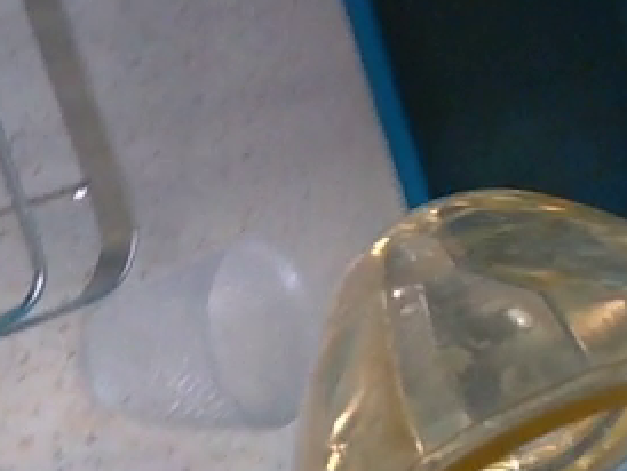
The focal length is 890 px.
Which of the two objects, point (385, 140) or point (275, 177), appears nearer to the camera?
point (275, 177)

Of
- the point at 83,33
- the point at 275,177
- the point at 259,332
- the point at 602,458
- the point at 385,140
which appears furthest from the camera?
the point at 385,140

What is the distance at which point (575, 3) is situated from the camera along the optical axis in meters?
0.634

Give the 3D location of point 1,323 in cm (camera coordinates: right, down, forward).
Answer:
(-11.9, 3.3, 33.3)

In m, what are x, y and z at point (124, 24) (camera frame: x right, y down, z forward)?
(-0.093, -0.104, 0.437)

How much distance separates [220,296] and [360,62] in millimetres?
359

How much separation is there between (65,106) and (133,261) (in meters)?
0.076

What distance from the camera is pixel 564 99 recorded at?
25.63 inches

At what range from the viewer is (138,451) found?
1.254ft

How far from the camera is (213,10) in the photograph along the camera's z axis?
50.6 cm

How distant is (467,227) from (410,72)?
0.588 metres

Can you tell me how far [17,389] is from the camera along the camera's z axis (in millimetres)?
336

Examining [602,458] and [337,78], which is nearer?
[602,458]

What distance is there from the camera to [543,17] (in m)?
0.645

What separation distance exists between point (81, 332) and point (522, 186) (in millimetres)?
406

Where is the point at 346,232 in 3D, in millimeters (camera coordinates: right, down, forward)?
(21, -2, 578)

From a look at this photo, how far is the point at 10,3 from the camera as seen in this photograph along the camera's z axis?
1.237 ft

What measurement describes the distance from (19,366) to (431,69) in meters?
0.446

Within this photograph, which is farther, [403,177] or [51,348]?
[403,177]

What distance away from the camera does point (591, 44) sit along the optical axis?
63.5 cm

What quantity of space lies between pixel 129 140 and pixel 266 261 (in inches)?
4.39

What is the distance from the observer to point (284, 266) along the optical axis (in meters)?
0.363

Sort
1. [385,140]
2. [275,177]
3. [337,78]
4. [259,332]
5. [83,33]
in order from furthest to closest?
[385,140]
[337,78]
[275,177]
[83,33]
[259,332]
